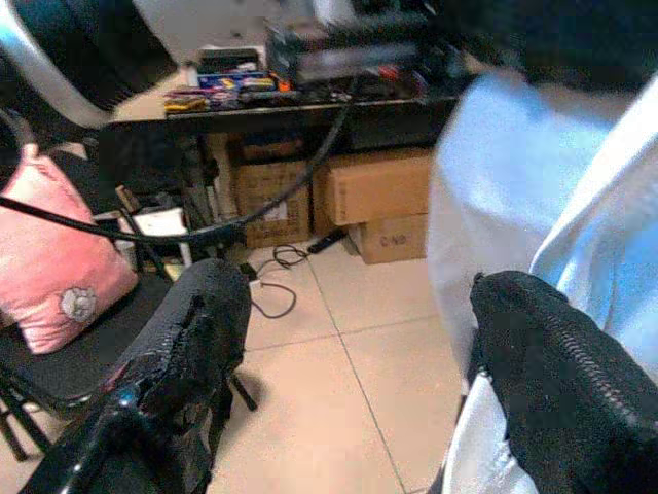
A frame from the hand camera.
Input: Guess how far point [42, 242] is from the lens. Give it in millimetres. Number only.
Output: 816
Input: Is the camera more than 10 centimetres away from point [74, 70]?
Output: yep
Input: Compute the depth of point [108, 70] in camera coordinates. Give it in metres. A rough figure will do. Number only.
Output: 0.18
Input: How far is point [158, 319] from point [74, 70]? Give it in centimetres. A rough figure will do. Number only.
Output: 15
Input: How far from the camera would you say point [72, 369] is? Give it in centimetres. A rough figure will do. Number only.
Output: 81
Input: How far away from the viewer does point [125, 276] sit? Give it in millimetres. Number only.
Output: 918
